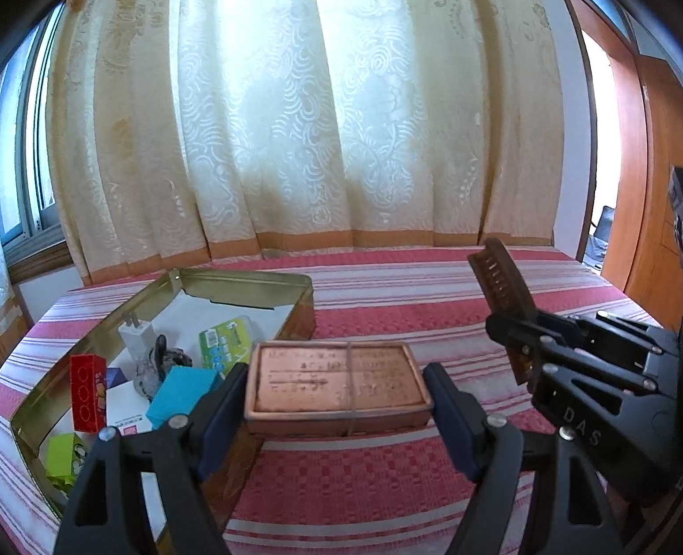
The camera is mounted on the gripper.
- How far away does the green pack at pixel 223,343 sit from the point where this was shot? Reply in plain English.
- Maybe 7.8 in.
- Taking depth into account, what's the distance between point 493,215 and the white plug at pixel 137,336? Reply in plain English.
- That's roughly 22.8 in.
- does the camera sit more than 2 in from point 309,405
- Yes.
